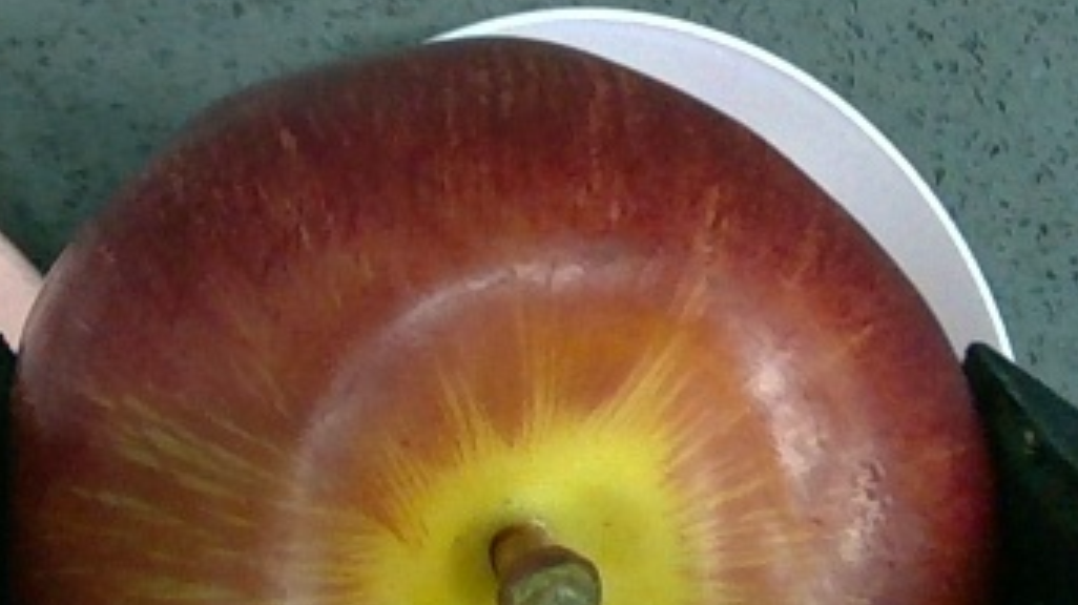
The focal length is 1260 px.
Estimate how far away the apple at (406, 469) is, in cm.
8.6
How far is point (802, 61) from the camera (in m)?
0.243
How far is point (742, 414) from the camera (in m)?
0.081
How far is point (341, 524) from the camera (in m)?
0.078
